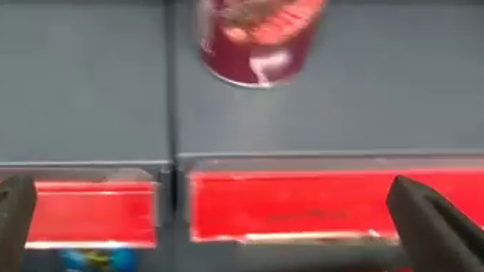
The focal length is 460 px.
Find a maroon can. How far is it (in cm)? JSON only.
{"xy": [266, 13], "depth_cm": 23.7}
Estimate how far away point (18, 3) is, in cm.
32.4
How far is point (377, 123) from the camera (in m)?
0.263
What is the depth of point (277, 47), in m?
0.253
